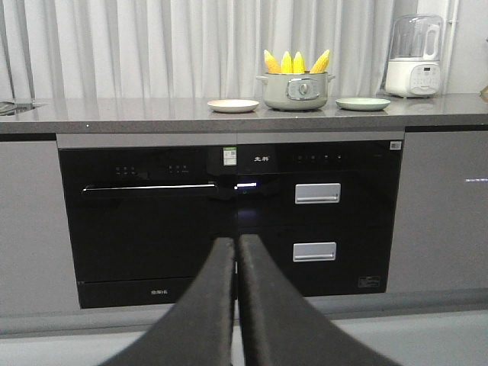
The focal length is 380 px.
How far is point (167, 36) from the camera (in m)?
1.779
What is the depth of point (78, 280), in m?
1.376
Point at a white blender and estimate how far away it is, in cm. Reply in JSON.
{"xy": [414, 69], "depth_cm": 166.9}
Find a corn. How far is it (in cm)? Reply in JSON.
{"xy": [273, 66], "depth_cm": 140.9}
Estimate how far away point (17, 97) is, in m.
1.785
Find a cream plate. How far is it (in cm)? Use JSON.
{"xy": [226, 106], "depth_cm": 133.4}
